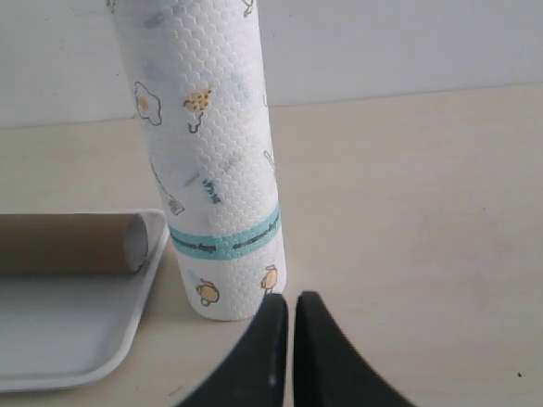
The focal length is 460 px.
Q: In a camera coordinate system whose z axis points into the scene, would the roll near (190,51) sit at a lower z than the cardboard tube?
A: yes
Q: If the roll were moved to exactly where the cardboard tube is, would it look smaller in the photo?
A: yes
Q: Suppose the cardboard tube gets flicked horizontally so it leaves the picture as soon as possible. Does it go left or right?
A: left
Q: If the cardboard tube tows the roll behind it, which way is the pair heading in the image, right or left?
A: left
